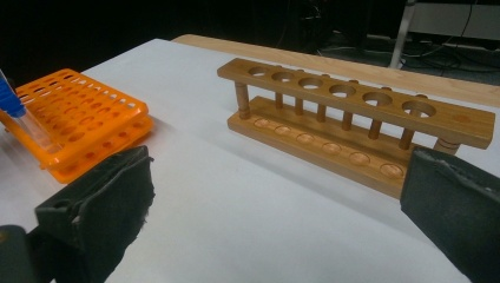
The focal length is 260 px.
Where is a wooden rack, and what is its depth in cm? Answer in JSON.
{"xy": [352, 150], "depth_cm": 26.6}
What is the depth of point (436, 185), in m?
0.073
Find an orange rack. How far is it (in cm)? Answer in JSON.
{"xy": [94, 120], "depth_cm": 30.3}
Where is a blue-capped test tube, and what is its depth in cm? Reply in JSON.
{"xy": [22, 117], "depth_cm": 23.5}
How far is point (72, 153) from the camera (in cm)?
26.4
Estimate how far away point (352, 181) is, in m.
0.255
